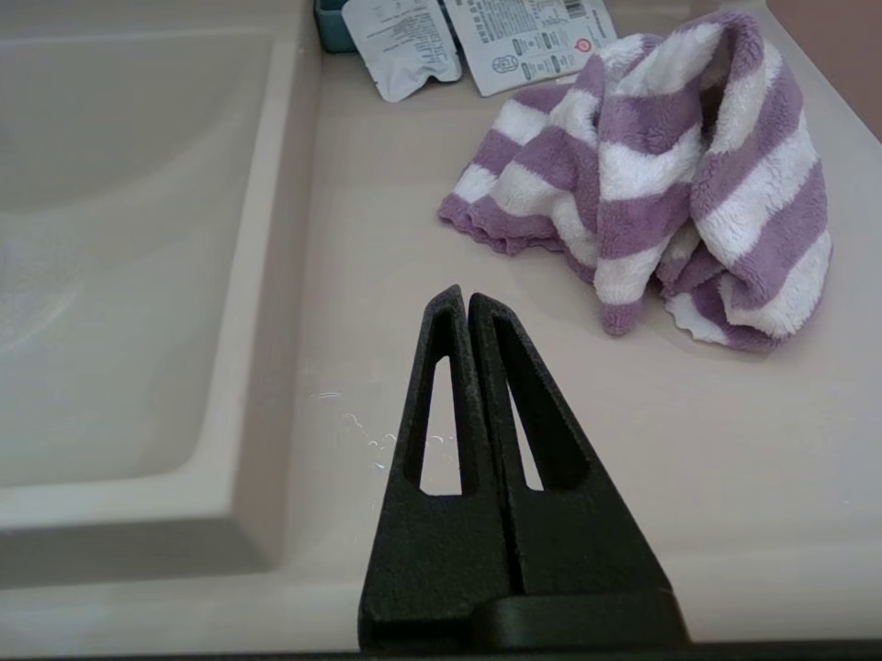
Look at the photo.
[request] the towel at x=665, y=174 how wide
In inches, please.
[reply] 6.8
[request] Find the distance between the counter at x=756, y=431 and the camera. In inches, please.
[reply] 10.5
[request] How far do you reckon the towel at x=665, y=174 is from the counter at x=756, y=431 (inches)?
[reply] 4.8
